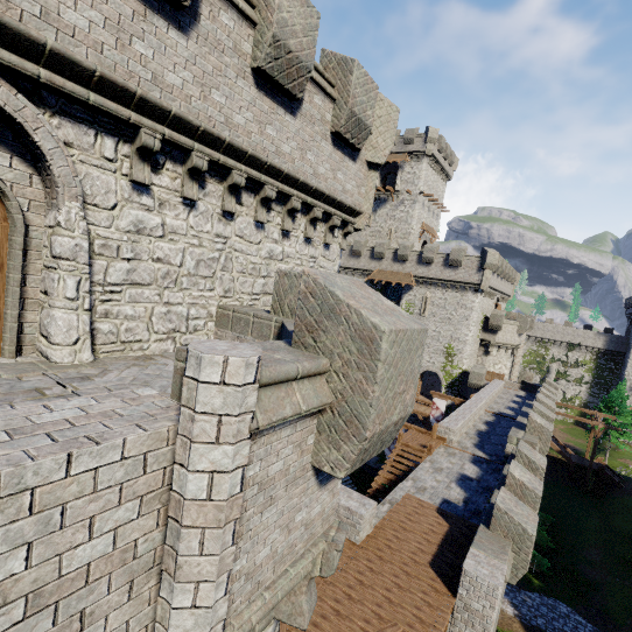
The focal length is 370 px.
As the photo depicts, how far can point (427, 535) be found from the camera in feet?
40.5

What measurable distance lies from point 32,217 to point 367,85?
8752 mm

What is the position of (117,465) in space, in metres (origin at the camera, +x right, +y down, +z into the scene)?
(-1.49, 1.13, 2.83)

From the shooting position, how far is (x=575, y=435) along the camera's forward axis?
58.0m

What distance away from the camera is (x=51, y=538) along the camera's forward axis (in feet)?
8.33

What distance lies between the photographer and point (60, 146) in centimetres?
555

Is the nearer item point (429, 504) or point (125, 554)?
point (125, 554)

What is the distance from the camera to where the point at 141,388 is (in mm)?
3938

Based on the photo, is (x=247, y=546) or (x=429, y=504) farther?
(x=429, y=504)

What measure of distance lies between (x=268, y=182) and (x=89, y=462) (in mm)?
7398

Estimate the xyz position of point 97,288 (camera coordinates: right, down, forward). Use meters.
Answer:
(-3.67, -0.45, 6.42)

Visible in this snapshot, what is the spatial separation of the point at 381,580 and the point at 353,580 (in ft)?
2.67

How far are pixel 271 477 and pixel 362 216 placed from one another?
10.1 meters

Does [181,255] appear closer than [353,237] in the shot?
Yes

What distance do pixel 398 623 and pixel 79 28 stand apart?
42.9 ft

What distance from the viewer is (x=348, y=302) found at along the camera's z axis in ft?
13.6

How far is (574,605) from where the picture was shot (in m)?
23.0

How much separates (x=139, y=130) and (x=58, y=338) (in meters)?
3.61

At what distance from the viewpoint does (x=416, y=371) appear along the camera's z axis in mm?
4874

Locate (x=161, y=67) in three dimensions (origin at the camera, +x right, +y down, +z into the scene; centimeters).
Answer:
(-251, -406, 630)

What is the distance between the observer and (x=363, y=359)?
4001mm

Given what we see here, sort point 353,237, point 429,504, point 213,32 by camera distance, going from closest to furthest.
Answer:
point 213,32 < point 429,504 < point 353,237

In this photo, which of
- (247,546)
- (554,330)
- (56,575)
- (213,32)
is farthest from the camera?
(554,330)
